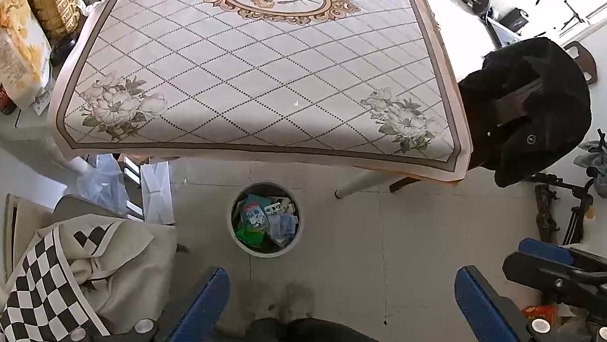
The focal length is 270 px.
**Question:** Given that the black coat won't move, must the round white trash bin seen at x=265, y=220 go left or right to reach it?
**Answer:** Right.

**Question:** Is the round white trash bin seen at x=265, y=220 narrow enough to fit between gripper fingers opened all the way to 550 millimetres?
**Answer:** Yes.

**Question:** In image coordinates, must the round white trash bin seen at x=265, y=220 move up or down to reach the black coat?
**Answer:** Up.

